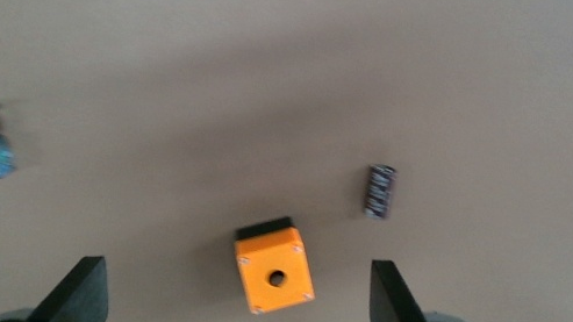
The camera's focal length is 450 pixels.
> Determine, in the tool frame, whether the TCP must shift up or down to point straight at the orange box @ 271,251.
down
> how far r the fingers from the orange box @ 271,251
13.8 inches
